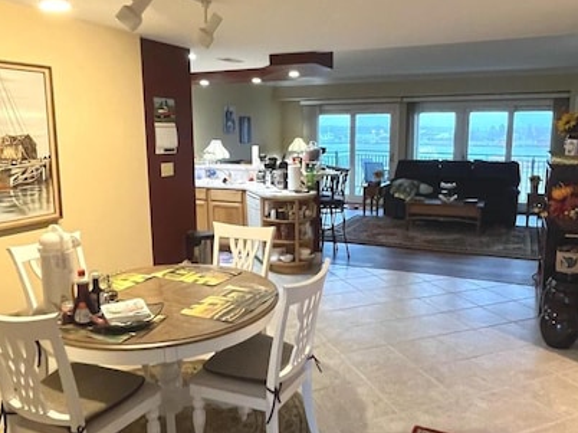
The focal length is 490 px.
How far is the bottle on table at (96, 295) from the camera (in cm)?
215.6
